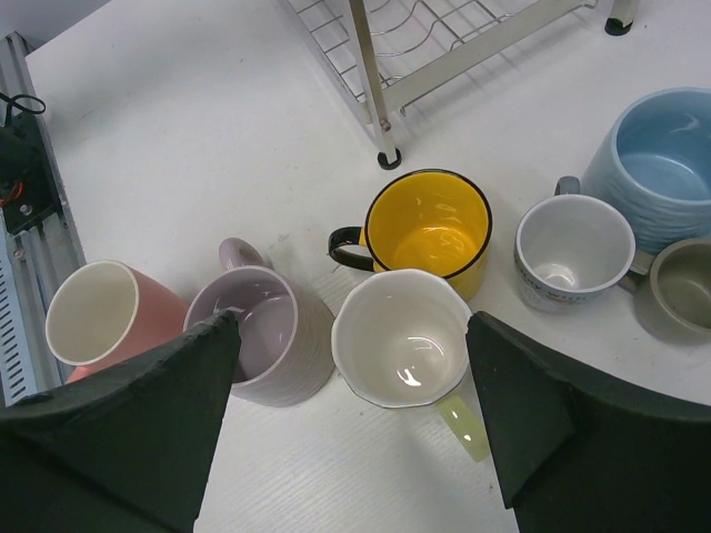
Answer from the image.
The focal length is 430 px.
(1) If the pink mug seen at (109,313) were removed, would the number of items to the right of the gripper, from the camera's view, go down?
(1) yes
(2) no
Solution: 2
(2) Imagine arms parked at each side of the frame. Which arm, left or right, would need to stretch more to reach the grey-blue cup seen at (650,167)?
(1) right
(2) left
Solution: 2
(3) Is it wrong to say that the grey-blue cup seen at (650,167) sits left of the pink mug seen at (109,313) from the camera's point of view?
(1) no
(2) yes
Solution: 2
